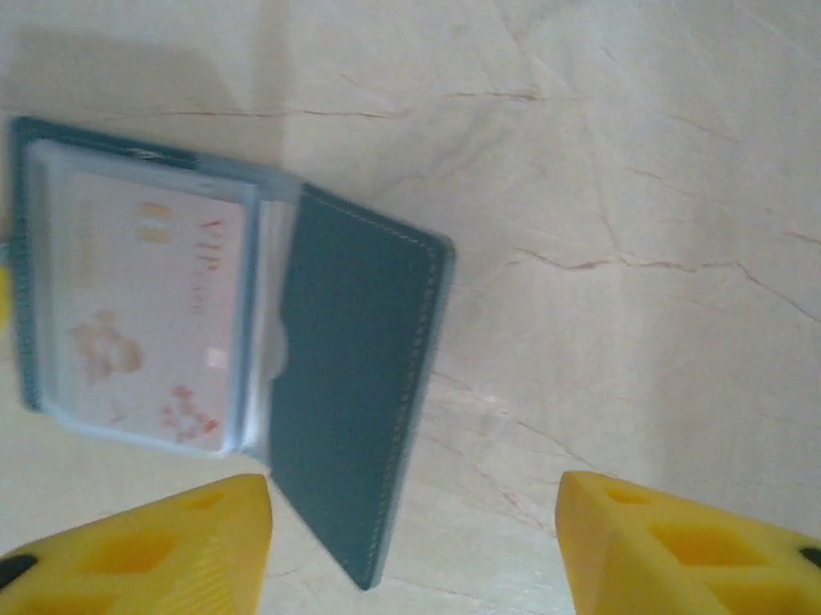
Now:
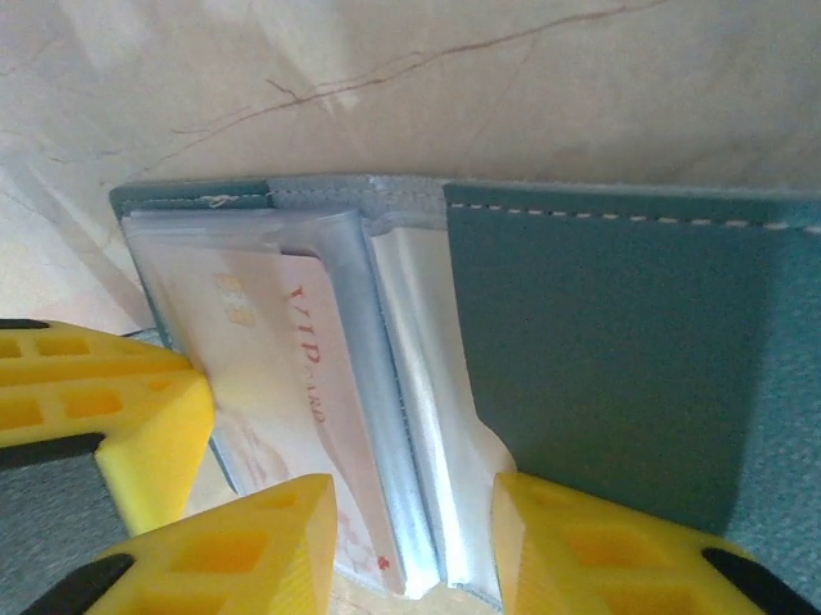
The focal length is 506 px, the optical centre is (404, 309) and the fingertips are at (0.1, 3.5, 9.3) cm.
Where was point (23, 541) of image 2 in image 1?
out of view
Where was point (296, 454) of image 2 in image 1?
[159, 338]
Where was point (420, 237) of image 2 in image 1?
[284, 208]
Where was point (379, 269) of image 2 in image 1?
[261, 222]
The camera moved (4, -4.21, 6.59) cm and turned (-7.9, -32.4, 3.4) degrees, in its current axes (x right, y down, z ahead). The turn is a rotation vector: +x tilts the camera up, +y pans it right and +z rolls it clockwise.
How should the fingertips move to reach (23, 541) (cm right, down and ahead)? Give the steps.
Same point in image 1: out of view, so can't triangulate
Estimated depth ≈ 8.2 cm
Right of the camera = (x - centre x) · depth / focal length = (23 - 404) · 8.2 / 506 = -6.2 cm
Down from the camera = (y - centre y) · depth / focal length = (541 - 309) · 8.2 / 506 = 3.8 cm
From the fingertips = (right, down, depth) - fingertips = (-6.2, 3.8, 8.2) - (0.1, 3.5, 9.3) = (-6.3, 0.3, -1.1) cm
Would the fingertips close on that exact spot? no
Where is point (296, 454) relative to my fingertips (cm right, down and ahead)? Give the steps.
Same point in image 1: (159, 338)
Lens distortion: small
Corrected for the turn = (159, 338) rotated by (7.9, 32.4, -3.4) degrees = (462, 272)
Parallax in y = 272 - 454 = -182 px
Pixels from centre = 272 - 309 = -37 px
Depth = (focal length · move down - pixels from centre · move ahead) / parallax = (506 · (-4.21) - (-37) · 6.59) / (-182) = (-2130.26 - (-243.83)) / (-182) = -1886.43 / (-182) = 10.4 cm
Right of the camera = (x - centre x) · depth / focal length = (296 - 404) · 10.4 / 506 = -2.2 cm
Down from the camera = (y - centre y) · depth / focal length = (454 - 309) · 10.4 / 506 = 3.0 cm
From the fingertips = (right, down, depth) - fingertips = (-2.2, 3.0, 10.4) - (0.1, 3.5, 9.3) = (-2.3, -0.5, 1.1) cm
Would the fingertips close on that exact spot? maybe
